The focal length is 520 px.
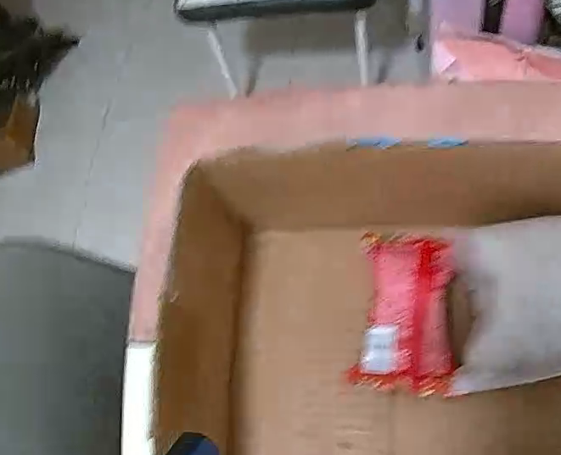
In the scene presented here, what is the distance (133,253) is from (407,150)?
3.795ft

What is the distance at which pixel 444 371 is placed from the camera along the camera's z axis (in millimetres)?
326

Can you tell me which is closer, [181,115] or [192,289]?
[192,289]

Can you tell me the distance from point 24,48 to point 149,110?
54.9cm

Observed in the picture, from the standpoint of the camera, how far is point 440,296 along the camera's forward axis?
0.339 meters

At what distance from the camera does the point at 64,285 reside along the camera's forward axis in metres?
0.466

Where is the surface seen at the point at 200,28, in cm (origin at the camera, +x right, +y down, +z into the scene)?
(-29.4, -66.2, 165.5)

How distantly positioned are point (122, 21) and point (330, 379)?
1.788m

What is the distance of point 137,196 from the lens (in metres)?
1.433

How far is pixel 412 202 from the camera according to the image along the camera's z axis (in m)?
0.369

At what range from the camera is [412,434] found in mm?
338

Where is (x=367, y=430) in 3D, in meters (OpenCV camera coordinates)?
(0.058, 0.144, 0.347)

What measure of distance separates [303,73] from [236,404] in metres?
1.219

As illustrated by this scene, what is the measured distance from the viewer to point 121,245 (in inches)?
54.60

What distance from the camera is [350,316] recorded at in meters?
0.383

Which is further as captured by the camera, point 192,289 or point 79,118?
point 79,118

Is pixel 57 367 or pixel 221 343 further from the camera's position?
pixel 57 367
